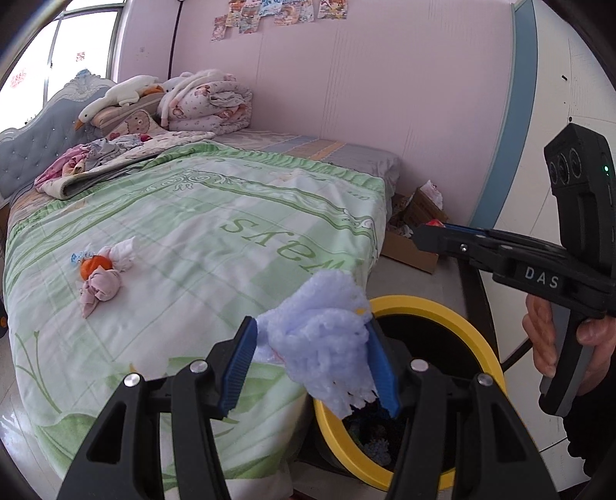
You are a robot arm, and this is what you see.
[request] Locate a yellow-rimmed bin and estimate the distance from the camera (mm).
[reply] (423, 303), 325 mm
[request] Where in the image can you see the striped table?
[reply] Striped table not visible
